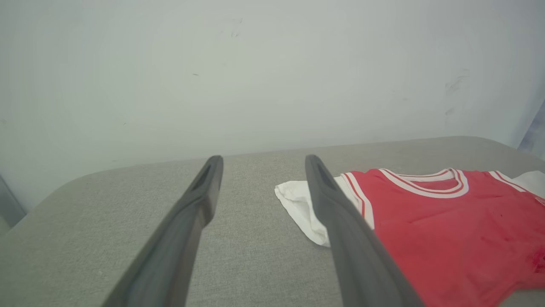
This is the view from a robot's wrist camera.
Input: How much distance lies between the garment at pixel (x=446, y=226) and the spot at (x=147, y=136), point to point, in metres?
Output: Just about 0.657 m.
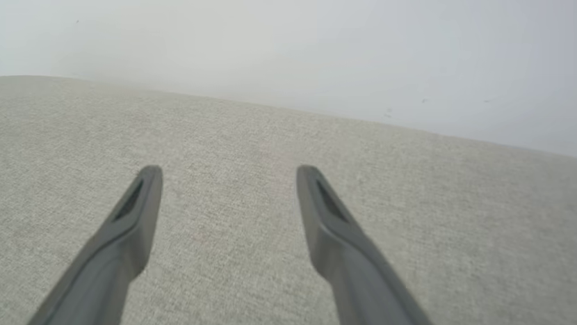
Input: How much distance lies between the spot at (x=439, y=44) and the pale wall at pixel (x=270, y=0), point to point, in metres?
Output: Just about 0.222 m.
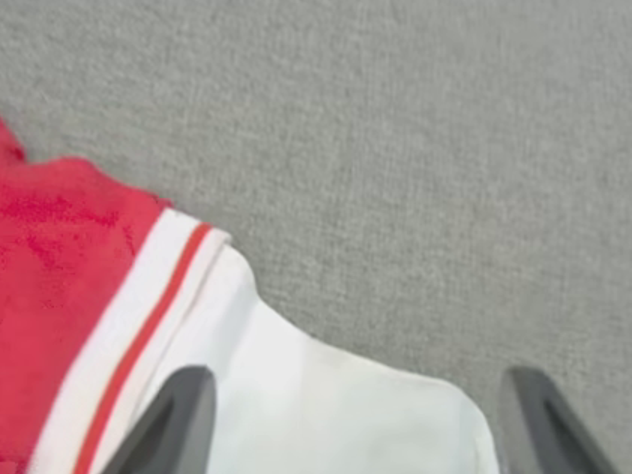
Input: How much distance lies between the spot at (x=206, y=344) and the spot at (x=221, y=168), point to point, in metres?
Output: Just about 0.057 m.
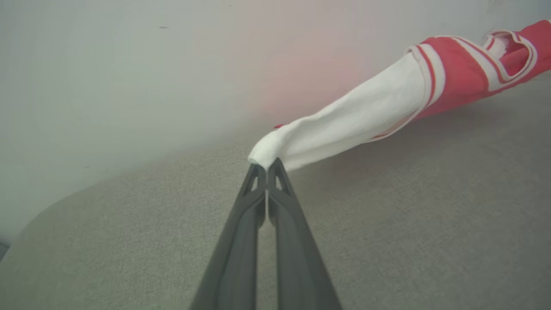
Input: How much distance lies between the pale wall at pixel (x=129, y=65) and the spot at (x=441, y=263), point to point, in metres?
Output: Just about 0.510 m.
